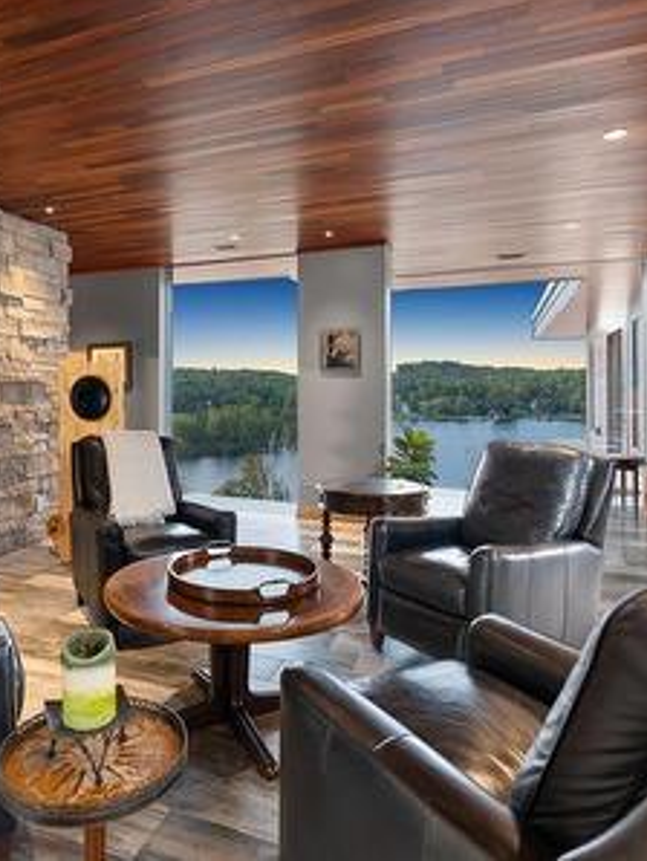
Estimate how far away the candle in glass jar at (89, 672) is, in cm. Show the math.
Endpoints: (88, 627), (88, 732)
Real size ≈ 20.2 cm
Size in the image = 732 − 627 = 105 px
Focal length ≈ 660 px
Distance from the camera = focal length × real size / size in the image = 660 × 20.2 / 105 = 127.0 cm
